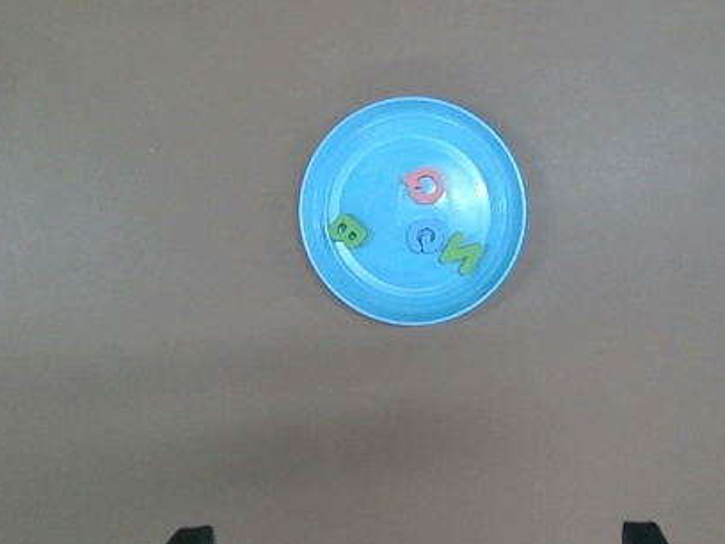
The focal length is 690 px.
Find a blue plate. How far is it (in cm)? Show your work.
Location: (411, 203)
Opposite edges: (413, 98), (413, 324)
Apparent size = 324 - 98 = 226 px
Real size: about 19.6 cm
Depth = focal length * real size / apparent size = 690 * 19.6 / 226 = 59.8 cm
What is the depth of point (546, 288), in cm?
62.1
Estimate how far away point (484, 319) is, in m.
0.625
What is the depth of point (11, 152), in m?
0.630
